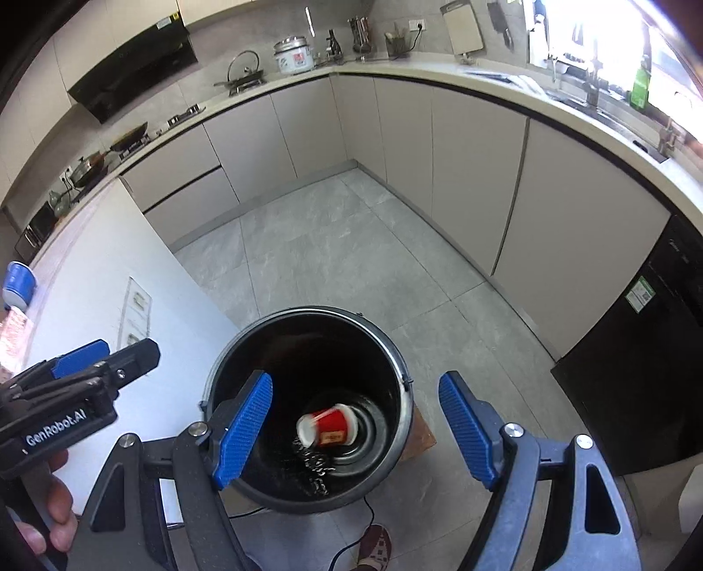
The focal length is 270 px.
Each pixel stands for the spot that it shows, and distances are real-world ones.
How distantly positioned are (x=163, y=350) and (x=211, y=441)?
1.597ft

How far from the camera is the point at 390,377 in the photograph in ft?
0.902

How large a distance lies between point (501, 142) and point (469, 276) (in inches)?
24.72

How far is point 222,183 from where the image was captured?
1.467 metres

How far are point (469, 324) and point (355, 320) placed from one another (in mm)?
819

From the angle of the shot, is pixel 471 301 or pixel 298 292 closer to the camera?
pixel 471 301

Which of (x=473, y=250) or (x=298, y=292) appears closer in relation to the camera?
(x=473, y=250)

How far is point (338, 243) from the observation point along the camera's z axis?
1.354 metres

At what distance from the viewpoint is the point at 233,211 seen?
1658 millimetres

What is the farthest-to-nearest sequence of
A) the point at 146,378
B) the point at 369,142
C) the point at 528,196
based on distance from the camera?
the point at 369,142 → the point at 528,196 → the point at 146,378

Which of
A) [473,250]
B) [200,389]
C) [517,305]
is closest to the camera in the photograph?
[200,389]

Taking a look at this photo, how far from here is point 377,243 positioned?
131.2 centimetres

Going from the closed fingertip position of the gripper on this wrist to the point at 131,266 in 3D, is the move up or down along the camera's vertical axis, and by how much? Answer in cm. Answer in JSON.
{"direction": "up", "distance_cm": 10.9}

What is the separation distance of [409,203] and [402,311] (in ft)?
2.166

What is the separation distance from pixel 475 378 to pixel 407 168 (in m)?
0.991

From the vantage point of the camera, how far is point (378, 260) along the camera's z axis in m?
1.247

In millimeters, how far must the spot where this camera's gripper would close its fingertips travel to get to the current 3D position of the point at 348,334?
191

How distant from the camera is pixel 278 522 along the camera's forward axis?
676mm

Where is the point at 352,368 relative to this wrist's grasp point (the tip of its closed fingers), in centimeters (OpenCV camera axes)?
(-0.1, 6.1, 25.9)

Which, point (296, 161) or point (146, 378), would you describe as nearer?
point (146, 378)

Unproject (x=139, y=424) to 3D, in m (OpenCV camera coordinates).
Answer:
(-0.310, 0.177, 0.268)

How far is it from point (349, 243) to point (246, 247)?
0.632 meters

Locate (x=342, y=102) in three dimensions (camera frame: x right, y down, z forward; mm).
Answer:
(-60, -1221, 1316)

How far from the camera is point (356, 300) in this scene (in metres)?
1.135

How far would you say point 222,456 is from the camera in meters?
0.066

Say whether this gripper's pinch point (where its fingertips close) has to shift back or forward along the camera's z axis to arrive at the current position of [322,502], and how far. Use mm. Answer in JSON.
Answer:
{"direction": "forward", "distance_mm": 59}

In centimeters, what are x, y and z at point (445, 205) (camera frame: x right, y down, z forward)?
(40.2, -41.9, 106.1)
